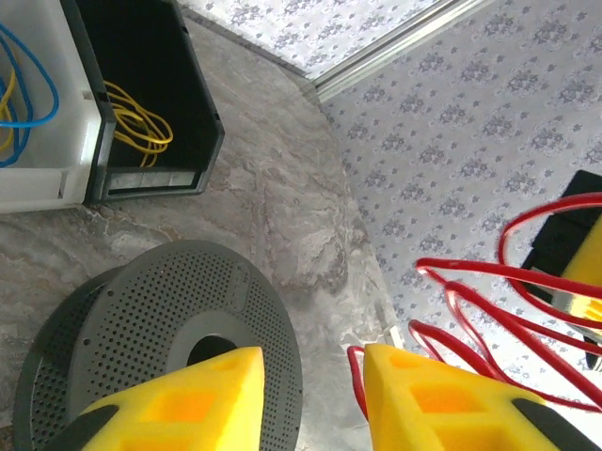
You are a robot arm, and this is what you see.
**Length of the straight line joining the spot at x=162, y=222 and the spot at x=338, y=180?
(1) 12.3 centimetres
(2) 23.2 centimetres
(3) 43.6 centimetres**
(3)

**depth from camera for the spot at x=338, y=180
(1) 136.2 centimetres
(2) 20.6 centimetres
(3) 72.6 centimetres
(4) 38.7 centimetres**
(3)

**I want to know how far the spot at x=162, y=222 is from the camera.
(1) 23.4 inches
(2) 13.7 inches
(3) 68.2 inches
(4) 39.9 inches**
(2)

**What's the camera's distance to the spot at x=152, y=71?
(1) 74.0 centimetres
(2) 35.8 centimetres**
(2)

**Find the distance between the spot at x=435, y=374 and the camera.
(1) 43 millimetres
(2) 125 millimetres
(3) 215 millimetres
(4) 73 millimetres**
(4)

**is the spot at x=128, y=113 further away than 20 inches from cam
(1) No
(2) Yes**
(1)

